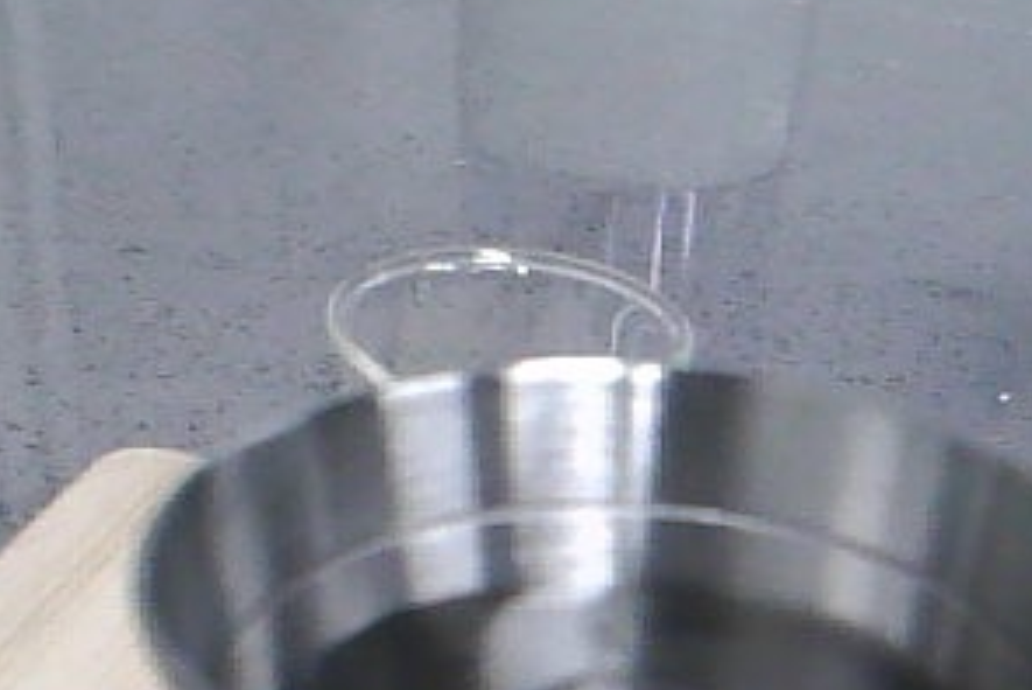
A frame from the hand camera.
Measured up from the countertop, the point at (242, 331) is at 0.0 centimetres.
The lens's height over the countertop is 17.7 centimetres.
